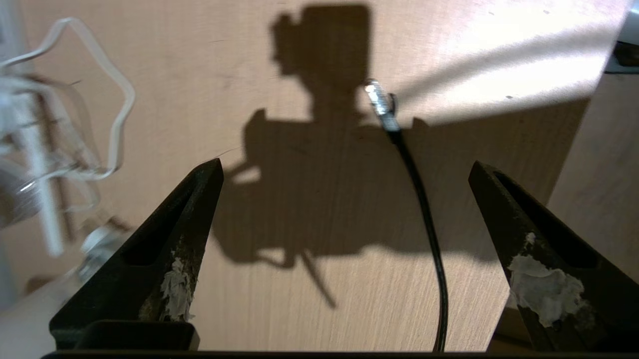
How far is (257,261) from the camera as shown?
30.1 centimetres

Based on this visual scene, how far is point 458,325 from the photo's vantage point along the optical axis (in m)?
0.26

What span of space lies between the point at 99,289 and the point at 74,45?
1.013ft

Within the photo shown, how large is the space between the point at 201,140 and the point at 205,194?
18.5cm

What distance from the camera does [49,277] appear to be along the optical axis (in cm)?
42.2

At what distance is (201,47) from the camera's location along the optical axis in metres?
0.25

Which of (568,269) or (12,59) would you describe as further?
(12,59)

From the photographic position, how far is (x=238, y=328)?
0.34m

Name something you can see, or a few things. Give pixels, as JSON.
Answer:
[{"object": "ethernet cable", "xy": [424, 210]}]

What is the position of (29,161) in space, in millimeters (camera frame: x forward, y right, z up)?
(332, -305, 25)

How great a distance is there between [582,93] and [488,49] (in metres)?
0.06

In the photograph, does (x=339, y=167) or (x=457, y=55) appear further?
(x=339, y=167)

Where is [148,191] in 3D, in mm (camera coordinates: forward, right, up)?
(315, -170, -7)

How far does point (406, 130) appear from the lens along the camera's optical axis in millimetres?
220

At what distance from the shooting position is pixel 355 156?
0.781 feet

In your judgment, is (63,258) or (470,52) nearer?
(470,52)

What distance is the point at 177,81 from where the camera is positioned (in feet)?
0.86

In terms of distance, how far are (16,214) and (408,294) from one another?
398mm
